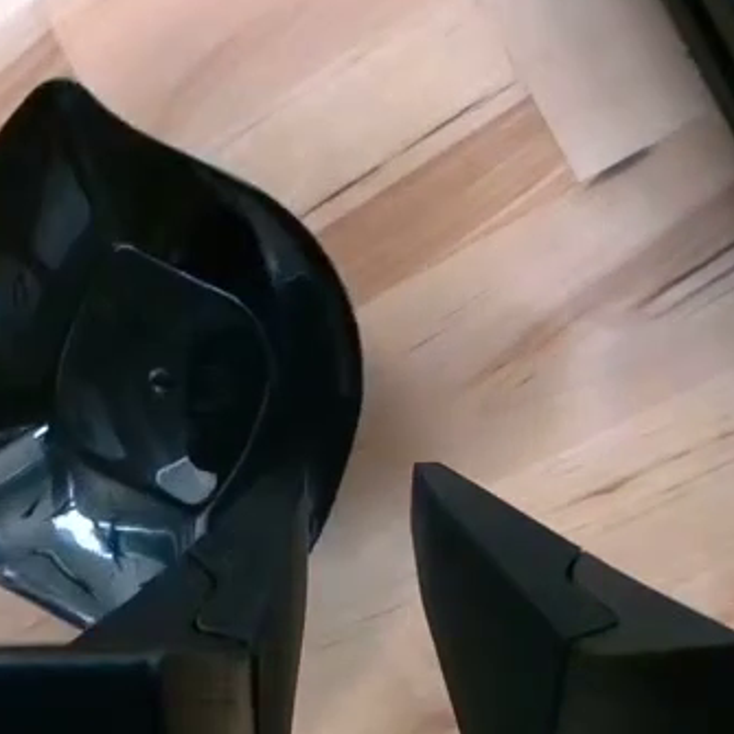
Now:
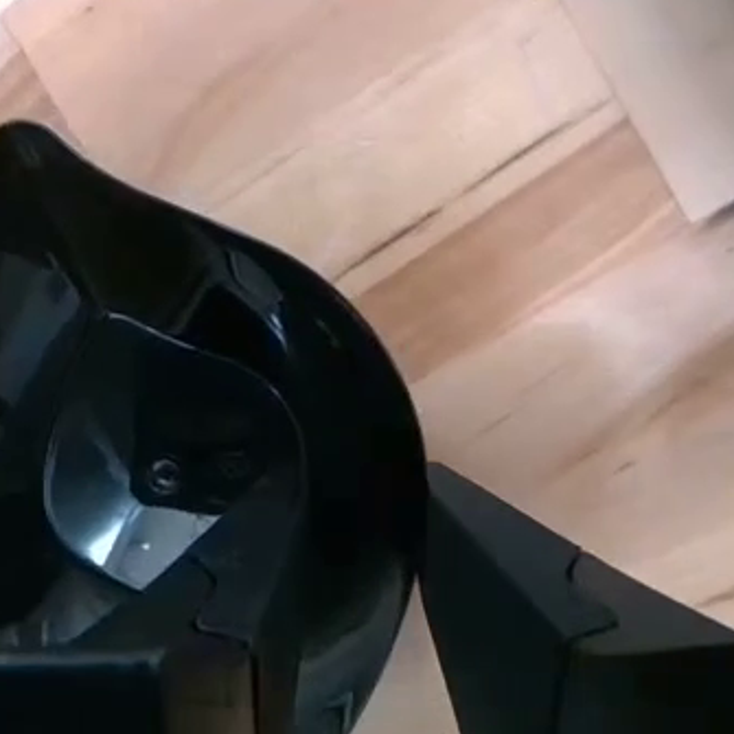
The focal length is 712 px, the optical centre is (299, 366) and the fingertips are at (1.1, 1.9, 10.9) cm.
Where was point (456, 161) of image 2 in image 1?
[397, 126]
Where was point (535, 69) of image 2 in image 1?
[459, 54]
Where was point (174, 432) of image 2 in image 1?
[168, 347]
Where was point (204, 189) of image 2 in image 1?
[197, 143]
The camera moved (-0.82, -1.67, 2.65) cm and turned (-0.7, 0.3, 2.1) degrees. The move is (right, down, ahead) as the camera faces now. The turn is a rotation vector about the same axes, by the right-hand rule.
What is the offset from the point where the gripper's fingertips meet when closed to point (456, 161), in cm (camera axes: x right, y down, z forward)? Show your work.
In image 1: (397, 126)
Lens distortion: small
Without the rotation = (397, 126) rotated by (0.7, -0.3, -2.1) degrees = (385, 113)
Parallax in x = 385 − 456 = -71 px
Pixels from centre = 385 − 299 = 86 px
Depth = (focal length × move right − pixels from centre × move ahead) ÷ parallax = (712 × (-0.82) − 86 × 2.65) ÷ (-71) = (-583.84 − 227.9) ÷ (-71) = -811.74 ÷ (-71) = 11.4 cm
Right of the camera = (x − centre x) × depth ÷ focal length = (456 − 299) × 11.4 ÷ 712 = 2.5 cm
Down from the camera = (y − centre y) × depth ÷ focal length = (161 − 366) × 11.4 ÷ 712 = -3.3 cm
From the fingertips = (right, down, depth) − fingertips = (2.5, -3.3, 11.4) − (1.1, 1.9, 10.9) = (1.4, -5.2, 0.5) cm
If I closed now, would that point be between the fingertips? no
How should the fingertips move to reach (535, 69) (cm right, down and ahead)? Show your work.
In image 1: (459, 54)
Lens distortion: small
Without the rotation = (459, 54) rotated by (0.7, -0.3, -2.1) degrees = (444, 38)
Parallax in x = 444 − 535 = -91 px
Pixels from centre = 444 − 299 = 145 px
Depth = (focal length × move right − pixels from centre × move ahead) ÷ parallax = (712 × (-0.82) − 145 × 2.65) ÷ (-91) = (-583.84 − 384.25) ÷ (-91) = -968.09 ÷ (-91) = 10.6 cm
Right of the camera = (x − centre x) × depth ÷ focal length = (535 − 299) × 10.6 ÷ 712 = 3.5 cm
Down from the camera = (y − centre y) × depth ÷ focal length = (69 − 366) × 10.6 ÷ 712 = -4.4 cm
From the fingertips = (right, down, depth) − fingertips = (3.5, -4.4, 10.6) − (1.1, 1.9, 10.9) = (2.4, -6.3, -0.3) cm
If I closed now, would that point be between the fingertips? no
